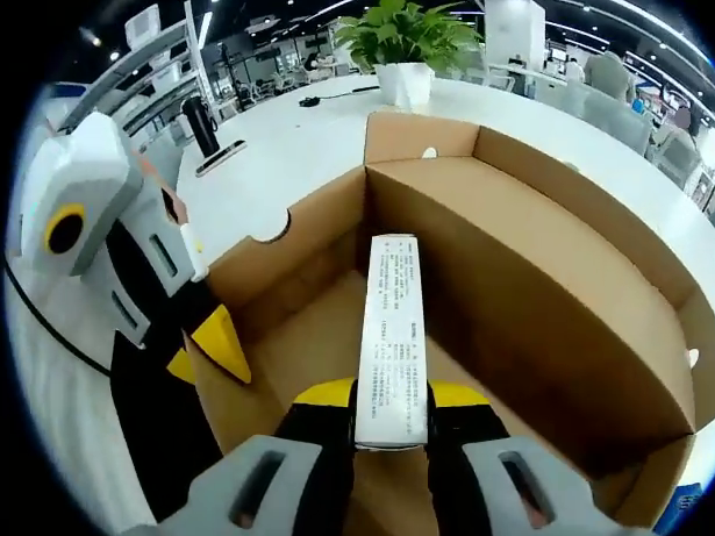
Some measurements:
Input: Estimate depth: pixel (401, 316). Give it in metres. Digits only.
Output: 0.113
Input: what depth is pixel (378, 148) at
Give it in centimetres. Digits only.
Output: 16.1
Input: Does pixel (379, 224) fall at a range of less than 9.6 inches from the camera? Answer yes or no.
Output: Yes.
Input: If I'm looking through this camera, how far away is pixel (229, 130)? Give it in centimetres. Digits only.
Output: 84.6
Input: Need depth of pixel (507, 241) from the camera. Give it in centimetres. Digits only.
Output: 10.1
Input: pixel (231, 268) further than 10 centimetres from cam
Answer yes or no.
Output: Yes.
